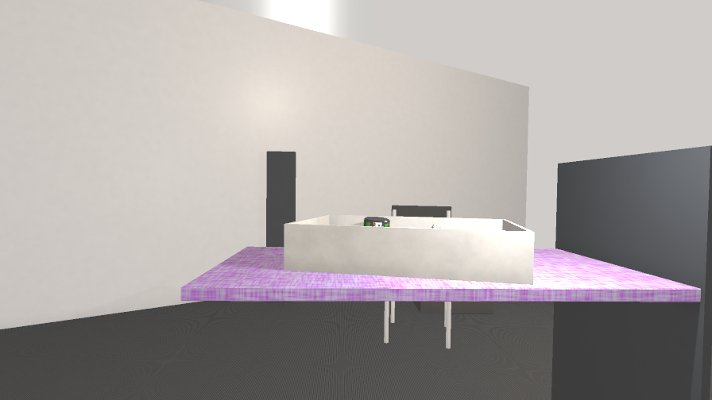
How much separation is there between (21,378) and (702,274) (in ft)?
9.068

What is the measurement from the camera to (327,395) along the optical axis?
183.2 cm

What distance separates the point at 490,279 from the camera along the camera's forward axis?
35.81 inches

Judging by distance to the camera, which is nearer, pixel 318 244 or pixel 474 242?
pixel 474 242

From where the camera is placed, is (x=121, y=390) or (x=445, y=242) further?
(x=121, y=390)

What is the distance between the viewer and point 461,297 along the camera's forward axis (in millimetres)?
855

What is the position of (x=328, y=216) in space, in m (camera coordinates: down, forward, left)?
(0.057, 1.382, 0.096)

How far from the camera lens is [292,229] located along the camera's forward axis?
1.007 m

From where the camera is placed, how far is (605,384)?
3.879 feet

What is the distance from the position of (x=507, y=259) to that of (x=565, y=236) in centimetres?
64.4

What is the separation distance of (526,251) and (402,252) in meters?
0.280

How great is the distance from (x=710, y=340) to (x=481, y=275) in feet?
1.676

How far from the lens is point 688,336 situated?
0.904m

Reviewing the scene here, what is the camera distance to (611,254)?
3.821 ft

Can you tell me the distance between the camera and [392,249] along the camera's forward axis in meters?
0.955

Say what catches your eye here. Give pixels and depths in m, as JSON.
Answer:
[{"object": "can", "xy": [377, 221], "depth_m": 1.242}]

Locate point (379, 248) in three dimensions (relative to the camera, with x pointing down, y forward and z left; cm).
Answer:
(11.9, 96.2, -5.7)
